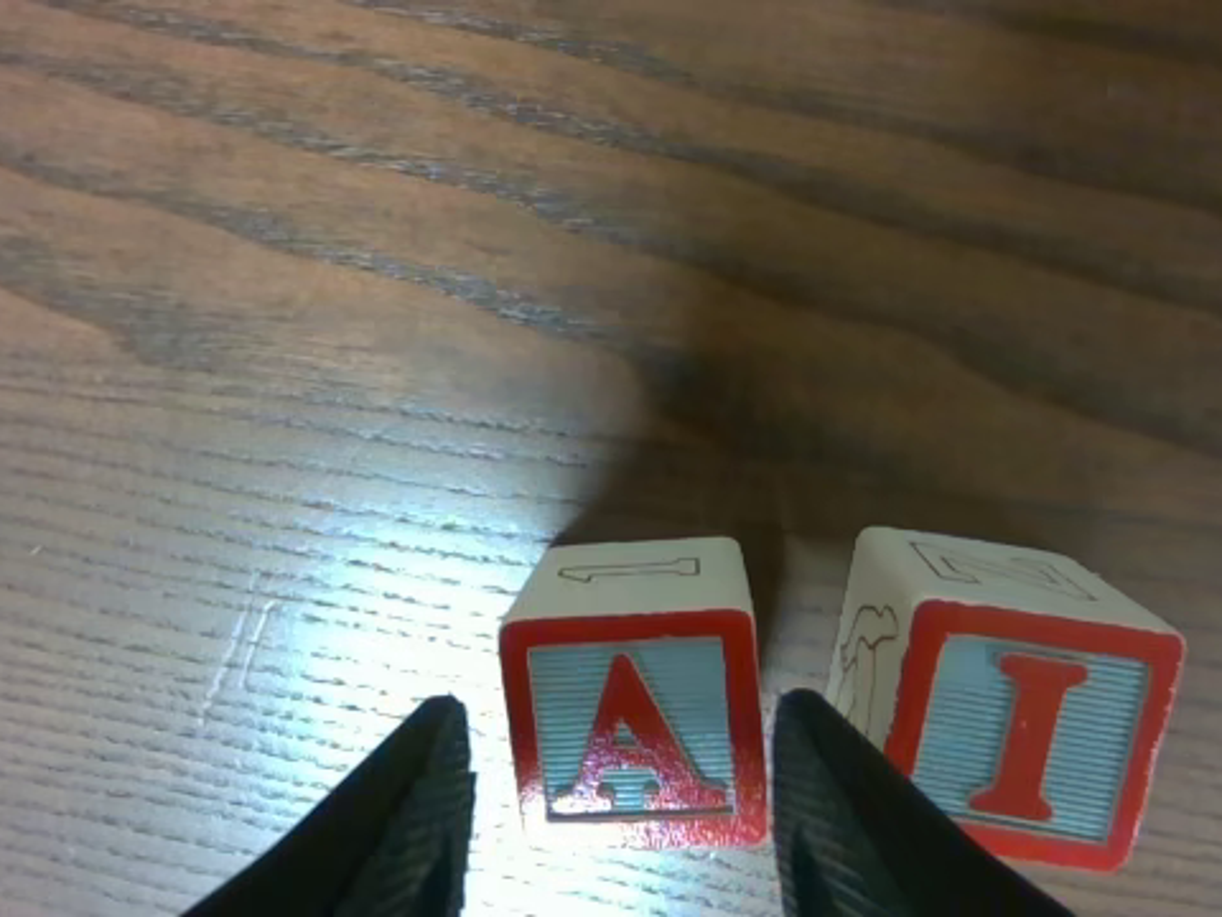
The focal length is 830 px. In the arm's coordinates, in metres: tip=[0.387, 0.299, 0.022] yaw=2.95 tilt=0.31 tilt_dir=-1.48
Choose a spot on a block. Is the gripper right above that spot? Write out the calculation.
Block: pixel (627, 632)
Going straight down, the gripper lands at: (609, 758)
Error right in the image ≈ 0.002 m
Error up in the image ≈ 0.016 m
Image right, in the arm's axes = (cos(yaw), sin(yaw)) = (cos(2.95), sin(2.95)) = (-0.982, 0.190)
Image up, in the arm's axes = (-sin(yaw), cos(yaw)) = (-0.190, -0.982)
Move = error right · image right + error up · image up = 0.002 · (-0.982, 0.190) + 0.016 · (-0.190, -0.982) = (-0.005, -0.015) m
Goal = tip + move = (0.387, 0.299) + (-0.005, -0.015) = (0.382, 0.284) m
Distance to move = √((-0.005)² + (-0.015)²) = 0.016 m
Lined up (within 0.02 m)? 0.016 < 0.02, so yes
